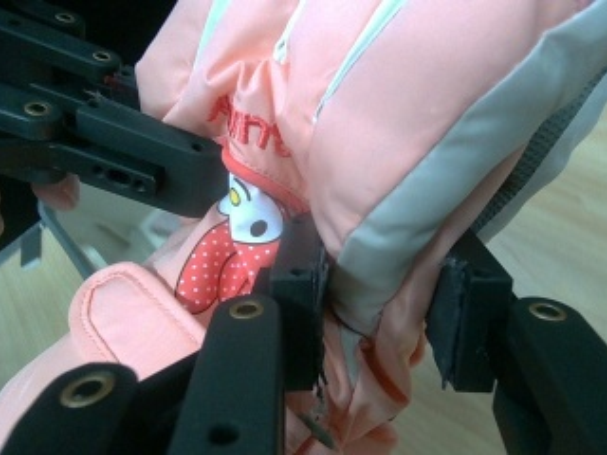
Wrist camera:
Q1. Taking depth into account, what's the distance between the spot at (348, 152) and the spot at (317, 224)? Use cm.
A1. I get 1.9cm.

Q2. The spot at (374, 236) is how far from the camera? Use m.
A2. 0.077m, roughly.

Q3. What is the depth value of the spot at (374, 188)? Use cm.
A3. Roughly 7.3cm.

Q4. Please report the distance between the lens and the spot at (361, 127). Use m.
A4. About 0.072m.

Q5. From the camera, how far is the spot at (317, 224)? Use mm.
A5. The spot at (317, 224) sits about 87mm away.

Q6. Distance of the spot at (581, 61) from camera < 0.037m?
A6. no

